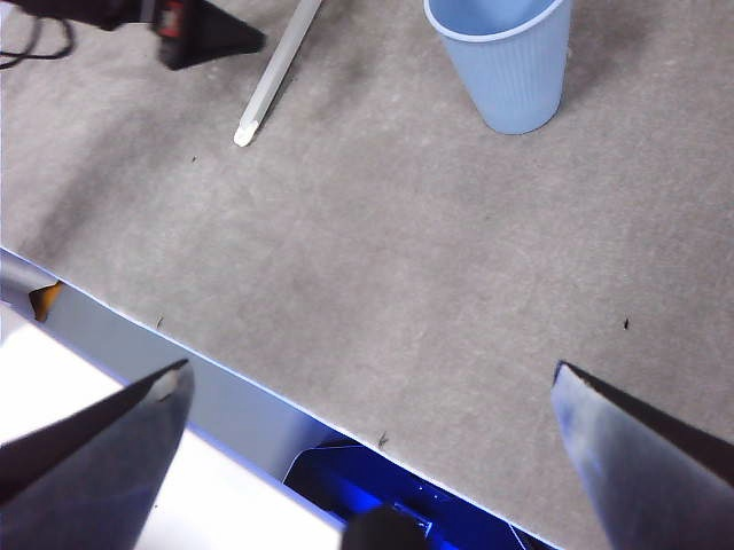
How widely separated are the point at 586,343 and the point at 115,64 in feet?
1.902

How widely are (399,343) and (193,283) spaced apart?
0.193 metres

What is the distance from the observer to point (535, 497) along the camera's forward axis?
0.947 feet

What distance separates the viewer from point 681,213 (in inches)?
12.31

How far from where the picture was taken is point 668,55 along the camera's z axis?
351 millimetres

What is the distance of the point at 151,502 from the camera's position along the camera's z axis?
0.361ft

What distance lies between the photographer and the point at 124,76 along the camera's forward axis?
1.889ft

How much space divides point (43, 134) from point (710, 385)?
680 mm

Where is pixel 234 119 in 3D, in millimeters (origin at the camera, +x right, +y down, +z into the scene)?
(-133, -145, 487)

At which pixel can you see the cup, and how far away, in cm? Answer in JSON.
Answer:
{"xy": [505, 64], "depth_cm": 29.3}

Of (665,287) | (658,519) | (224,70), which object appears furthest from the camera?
(224,70)

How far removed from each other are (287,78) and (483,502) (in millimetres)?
390

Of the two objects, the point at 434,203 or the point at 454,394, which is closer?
the point at 454,394

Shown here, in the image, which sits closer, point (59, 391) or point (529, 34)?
point (529, 34)

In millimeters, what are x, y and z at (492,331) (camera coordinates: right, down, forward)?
(74, 37, 329)

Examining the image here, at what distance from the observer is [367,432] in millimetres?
336

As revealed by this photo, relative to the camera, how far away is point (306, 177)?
1.414ft

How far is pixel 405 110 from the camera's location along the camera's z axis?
0.418m
